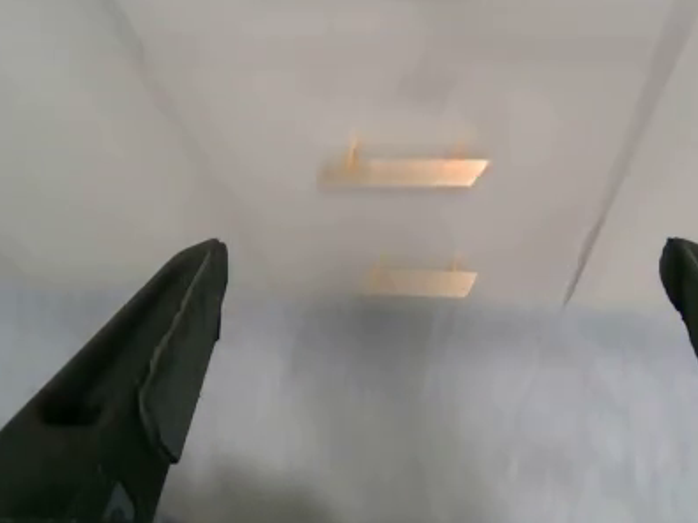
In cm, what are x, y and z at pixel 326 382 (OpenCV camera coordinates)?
(-3.4, 19.3, 91.9)

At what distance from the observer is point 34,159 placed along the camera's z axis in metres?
0.620

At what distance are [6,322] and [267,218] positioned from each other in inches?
28.47

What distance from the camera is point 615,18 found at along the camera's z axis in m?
0.379

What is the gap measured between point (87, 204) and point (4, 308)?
570mm

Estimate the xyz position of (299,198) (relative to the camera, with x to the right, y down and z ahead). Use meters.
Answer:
(-0.050, -0.066, 0.614)

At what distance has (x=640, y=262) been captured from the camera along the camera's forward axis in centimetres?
65.4

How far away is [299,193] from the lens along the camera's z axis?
60.4 centimetres

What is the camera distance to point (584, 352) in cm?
83.7

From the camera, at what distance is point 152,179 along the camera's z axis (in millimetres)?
621

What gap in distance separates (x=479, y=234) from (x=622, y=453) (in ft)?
1.381

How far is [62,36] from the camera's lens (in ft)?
1.502

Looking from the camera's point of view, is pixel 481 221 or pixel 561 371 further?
pixel 561 371

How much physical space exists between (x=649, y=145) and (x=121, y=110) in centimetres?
46.6

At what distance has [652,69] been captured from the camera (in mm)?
412

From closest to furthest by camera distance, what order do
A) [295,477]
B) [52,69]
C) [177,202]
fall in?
[52,69]
[177,202]
[295,477]

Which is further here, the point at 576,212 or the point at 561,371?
the point at 561,371

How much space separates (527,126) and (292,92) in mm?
199

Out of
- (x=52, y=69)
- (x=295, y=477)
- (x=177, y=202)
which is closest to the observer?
(x=52, y=69)

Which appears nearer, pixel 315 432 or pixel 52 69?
pixel 52 69

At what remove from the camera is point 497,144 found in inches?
19.81

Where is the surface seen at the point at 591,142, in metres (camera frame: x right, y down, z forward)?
(0.213, -0.105, 0.488)

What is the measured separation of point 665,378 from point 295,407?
0.562 metres
